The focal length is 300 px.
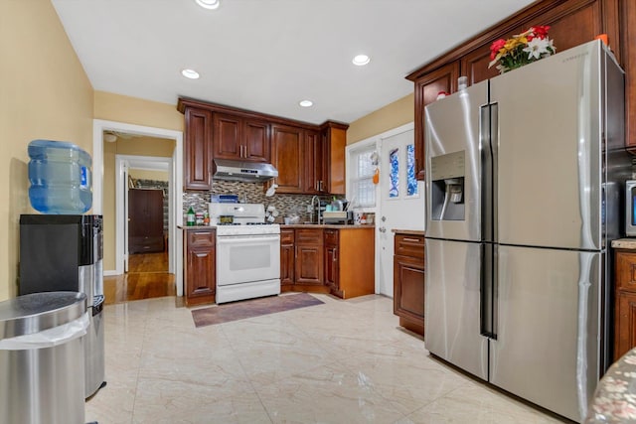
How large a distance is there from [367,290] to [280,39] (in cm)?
297

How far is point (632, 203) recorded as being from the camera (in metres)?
1.52

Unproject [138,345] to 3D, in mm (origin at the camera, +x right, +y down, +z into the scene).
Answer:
(-1409, 1046, 2346)

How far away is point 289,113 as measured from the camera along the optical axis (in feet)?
13.4

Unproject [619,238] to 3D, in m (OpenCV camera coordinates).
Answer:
(1.52, 0.14, 1.51)

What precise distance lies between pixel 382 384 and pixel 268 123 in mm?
3425

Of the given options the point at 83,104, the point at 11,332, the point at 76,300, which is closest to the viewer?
the point at 11,332

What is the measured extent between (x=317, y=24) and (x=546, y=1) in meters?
1.49

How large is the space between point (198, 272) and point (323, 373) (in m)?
1.96

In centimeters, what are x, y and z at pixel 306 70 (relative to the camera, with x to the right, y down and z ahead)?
(-11, -138, 289)

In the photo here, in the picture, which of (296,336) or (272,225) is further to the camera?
(272,225)

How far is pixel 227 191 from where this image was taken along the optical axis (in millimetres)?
4090

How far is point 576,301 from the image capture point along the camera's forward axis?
140 cm

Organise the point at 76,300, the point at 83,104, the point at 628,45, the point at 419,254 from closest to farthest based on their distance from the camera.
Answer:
the point at 76,300
the point at 628,45
the point at 419,254
the point at 83,104

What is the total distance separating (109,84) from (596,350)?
4.42 m

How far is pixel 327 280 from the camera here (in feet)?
12.6

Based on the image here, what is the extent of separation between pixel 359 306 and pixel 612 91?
2710mm

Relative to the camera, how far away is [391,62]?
8.99 feet

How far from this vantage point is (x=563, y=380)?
4.70ft

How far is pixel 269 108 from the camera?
12.8 feet

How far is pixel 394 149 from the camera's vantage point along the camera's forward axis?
371 centimetres

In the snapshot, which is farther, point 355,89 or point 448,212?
point 355,89

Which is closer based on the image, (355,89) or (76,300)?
(76,300)
